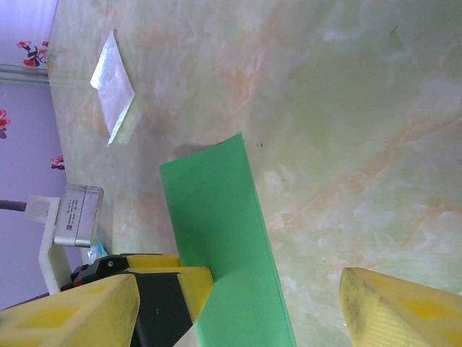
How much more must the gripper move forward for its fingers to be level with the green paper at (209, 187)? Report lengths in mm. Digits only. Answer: 136
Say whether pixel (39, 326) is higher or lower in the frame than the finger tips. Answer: lower
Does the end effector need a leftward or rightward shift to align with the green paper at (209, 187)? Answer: left
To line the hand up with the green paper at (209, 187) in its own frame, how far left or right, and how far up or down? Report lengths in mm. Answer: left: 21, down: 35
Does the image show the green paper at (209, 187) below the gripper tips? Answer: no
